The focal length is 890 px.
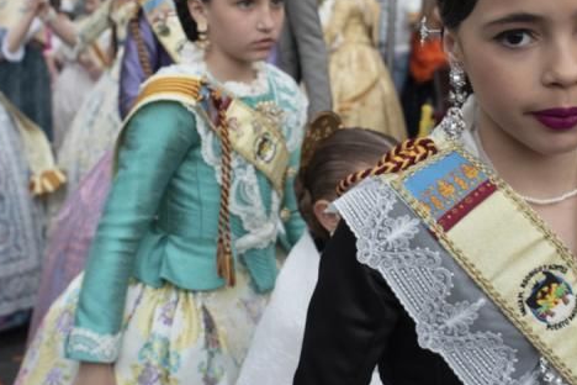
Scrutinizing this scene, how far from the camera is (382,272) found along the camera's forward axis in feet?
4.27

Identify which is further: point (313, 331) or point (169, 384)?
point (169, 384)

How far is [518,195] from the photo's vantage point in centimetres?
133

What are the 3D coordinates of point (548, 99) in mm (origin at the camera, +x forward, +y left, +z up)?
(1208, -351, 127)

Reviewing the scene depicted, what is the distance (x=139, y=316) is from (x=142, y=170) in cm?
39

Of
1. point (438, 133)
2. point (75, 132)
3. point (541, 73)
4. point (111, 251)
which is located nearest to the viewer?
point (541, 73)

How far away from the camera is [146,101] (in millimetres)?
2219

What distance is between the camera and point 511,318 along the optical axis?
4.24 ft

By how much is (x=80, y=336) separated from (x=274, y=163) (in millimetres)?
694

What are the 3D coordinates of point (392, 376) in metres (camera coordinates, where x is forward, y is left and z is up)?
(1.42, -0.16, -0.29)

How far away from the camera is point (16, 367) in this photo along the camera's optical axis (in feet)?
14.7

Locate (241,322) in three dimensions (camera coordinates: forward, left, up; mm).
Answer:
(2390, 127, -344)

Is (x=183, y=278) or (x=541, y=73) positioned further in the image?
(x=183, y=278)

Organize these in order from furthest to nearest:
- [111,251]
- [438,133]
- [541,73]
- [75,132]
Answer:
[75,132] → [111,251] → [438,133] → [541,73]

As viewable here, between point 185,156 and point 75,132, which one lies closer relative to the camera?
point 185,156

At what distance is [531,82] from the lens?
1.20 m

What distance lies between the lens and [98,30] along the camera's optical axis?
6.17m

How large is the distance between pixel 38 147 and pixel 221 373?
3.46 meters

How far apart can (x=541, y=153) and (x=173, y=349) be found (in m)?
1.24

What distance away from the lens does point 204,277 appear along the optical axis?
234 cm

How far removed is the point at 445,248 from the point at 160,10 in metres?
2.94

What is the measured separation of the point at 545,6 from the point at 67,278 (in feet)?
9.74

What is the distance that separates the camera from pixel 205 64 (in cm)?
244
